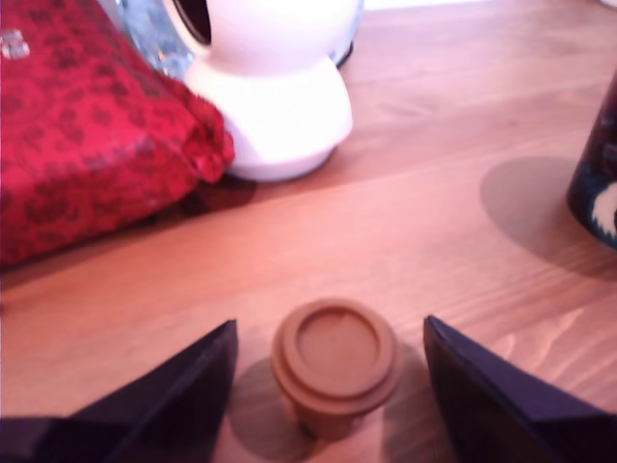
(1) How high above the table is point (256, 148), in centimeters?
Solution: ~2.1 cm
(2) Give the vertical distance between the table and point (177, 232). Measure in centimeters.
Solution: ~0.0 cm
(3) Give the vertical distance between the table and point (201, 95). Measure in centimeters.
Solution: ~3.7 cm
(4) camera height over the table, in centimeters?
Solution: ~11.8 cm
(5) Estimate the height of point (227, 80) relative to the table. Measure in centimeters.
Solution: ~4.4 cm
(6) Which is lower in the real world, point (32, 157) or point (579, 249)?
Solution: point (579, 249)
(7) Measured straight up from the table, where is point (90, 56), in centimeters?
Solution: ~5.0 cm
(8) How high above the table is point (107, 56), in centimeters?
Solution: ~4.9 cm
